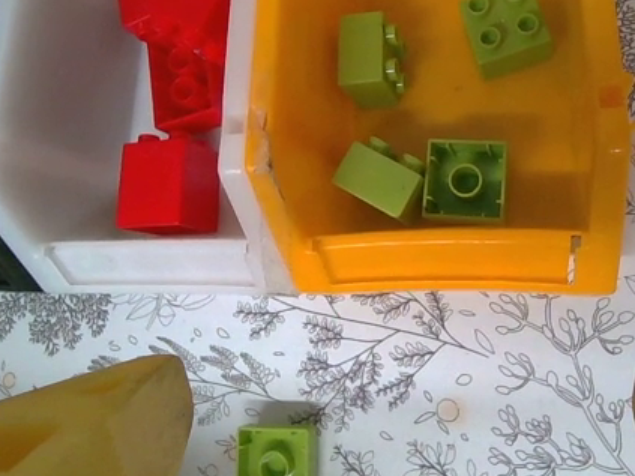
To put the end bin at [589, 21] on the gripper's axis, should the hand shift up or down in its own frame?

up

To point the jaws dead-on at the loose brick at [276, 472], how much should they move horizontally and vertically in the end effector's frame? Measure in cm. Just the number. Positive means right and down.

[-5.3, 14.6]

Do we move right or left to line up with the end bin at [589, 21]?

right

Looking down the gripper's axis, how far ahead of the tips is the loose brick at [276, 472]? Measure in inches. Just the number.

3.6

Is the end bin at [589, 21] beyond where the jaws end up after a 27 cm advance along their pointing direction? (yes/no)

No.

